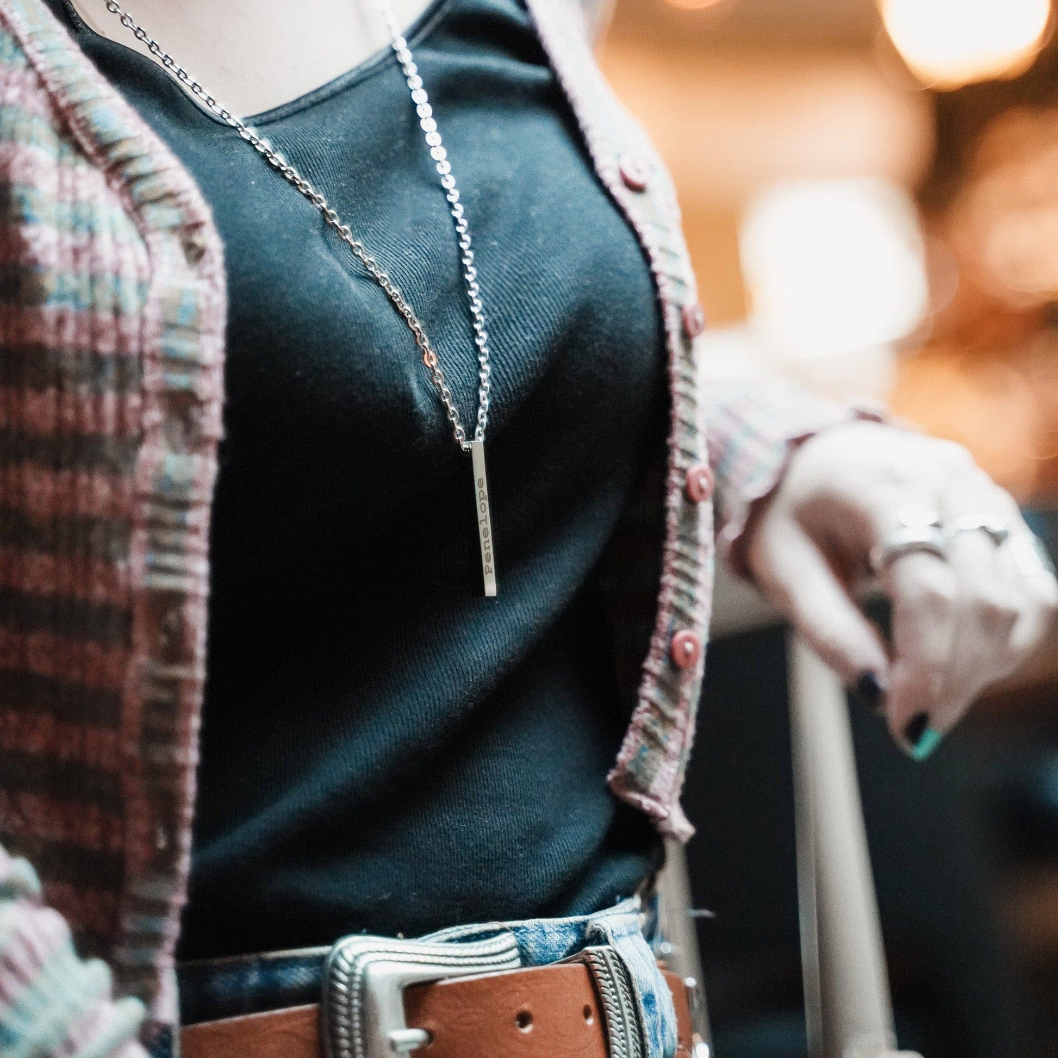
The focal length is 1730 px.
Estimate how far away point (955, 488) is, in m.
0.46
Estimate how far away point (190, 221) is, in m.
0.37
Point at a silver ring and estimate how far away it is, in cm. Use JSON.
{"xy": [908, 545], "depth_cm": 44.6}
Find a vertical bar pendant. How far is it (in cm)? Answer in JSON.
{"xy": [484, 517], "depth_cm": 42.3}
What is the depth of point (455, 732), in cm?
41.4
